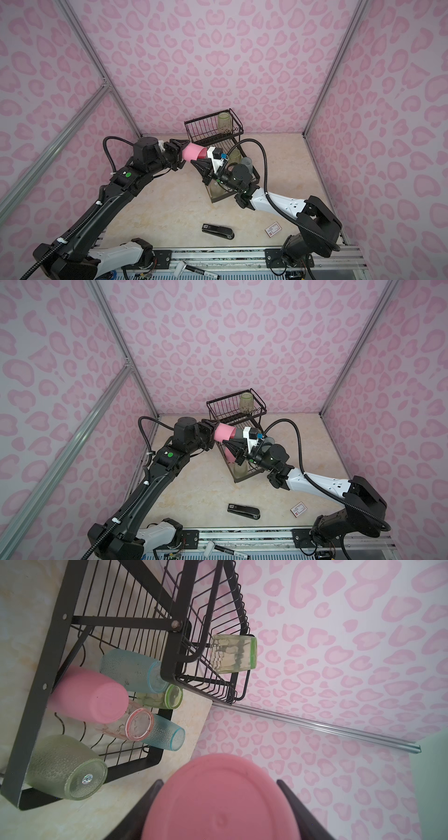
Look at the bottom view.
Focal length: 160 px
The true width of the yellow-green cup at column 232, row 653 is 3.8 inches.
